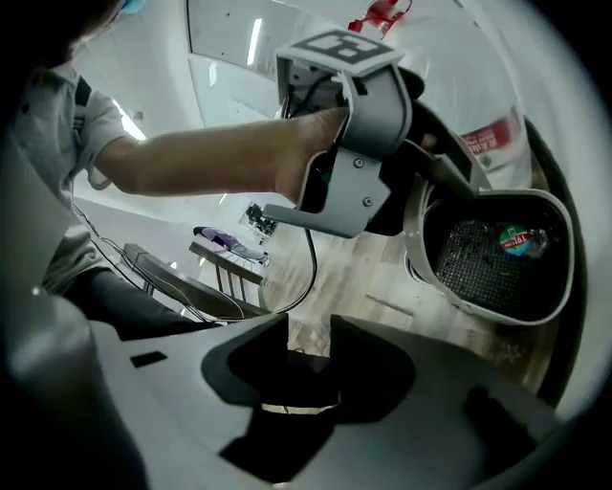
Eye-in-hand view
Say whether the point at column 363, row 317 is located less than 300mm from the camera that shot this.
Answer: nope
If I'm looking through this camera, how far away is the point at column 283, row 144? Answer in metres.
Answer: 0.108m
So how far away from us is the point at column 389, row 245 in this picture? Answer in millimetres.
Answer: 522mm
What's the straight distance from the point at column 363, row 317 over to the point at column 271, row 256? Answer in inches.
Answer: 81.1in
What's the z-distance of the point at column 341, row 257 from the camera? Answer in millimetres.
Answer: 761mm
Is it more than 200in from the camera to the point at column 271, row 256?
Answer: nope
